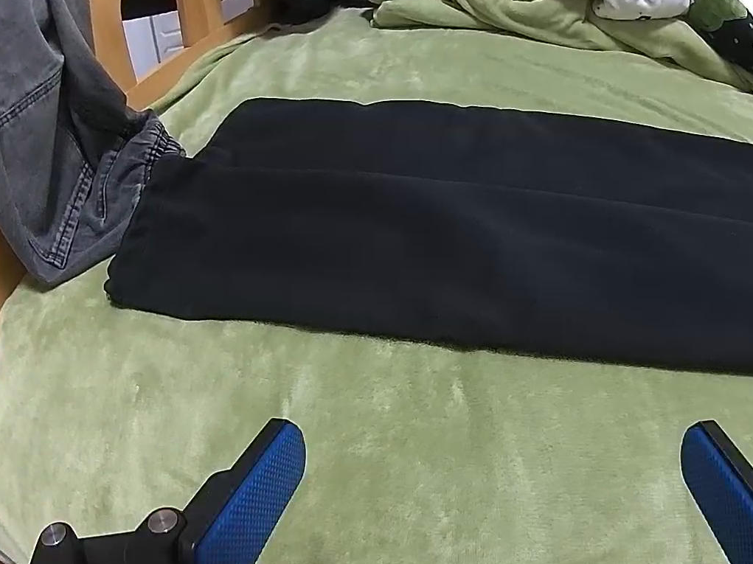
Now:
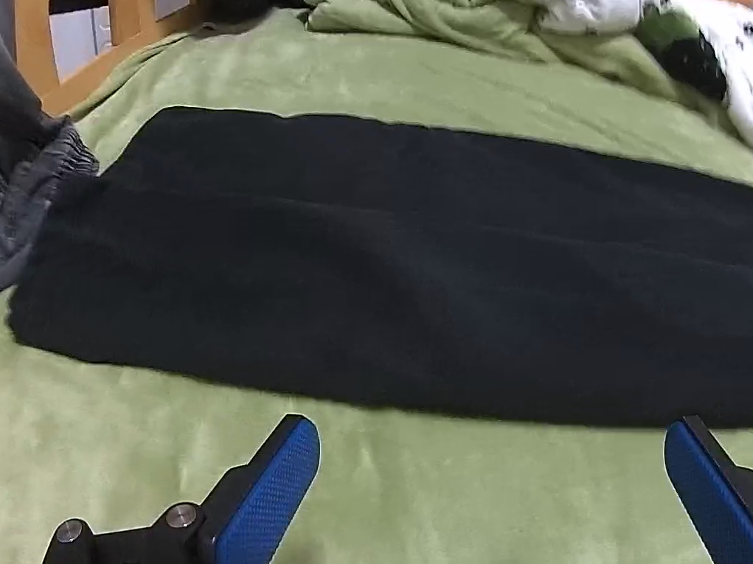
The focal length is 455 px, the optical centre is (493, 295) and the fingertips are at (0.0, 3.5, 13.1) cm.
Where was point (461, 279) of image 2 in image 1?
[536, 239]
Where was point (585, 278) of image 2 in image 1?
[648, 239]
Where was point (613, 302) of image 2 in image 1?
[673, 260]
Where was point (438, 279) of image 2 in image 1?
[516, 239]
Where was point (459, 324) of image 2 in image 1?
[537, 277]
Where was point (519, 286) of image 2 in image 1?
[589, 245]
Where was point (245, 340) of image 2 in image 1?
[344, 293]
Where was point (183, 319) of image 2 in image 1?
[283, 278]
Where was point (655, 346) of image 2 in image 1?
[713, 299]
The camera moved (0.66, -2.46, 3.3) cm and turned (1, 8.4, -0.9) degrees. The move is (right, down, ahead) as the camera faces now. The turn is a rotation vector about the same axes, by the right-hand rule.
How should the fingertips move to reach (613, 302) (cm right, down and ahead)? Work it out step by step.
Match in image 1: (673, 260)
Lens distortion: too large to triangulate
Estimated depth ≈ 30.1 cm
Right of the camera ≈ 8.1 cm
Down from the camera ≈ 0.5 cm
Offset = (right, down, depth) − fingertips = (8.1, 0.5, 30.1) − (0.0, 3.5, 13.1) = (8.1, -3.0, 17.0) cm
Between the fingers? no
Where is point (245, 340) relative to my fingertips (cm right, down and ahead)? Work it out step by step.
Match in image 1: (344, 293)
Lens distortion: too large to triangulate
Estimated depth ≈ 23.6 cm
Right of the camera ≈ -14.4 cm
Down from the camera ≈ 2.6 cm
Offset = (right, down, depth) − fingertips = (-14.4, 2.6, 23.6) − (0.0, 3.5, 13.1) = (-14.4, -0.9, 10.5) cm
Between the fingers? no
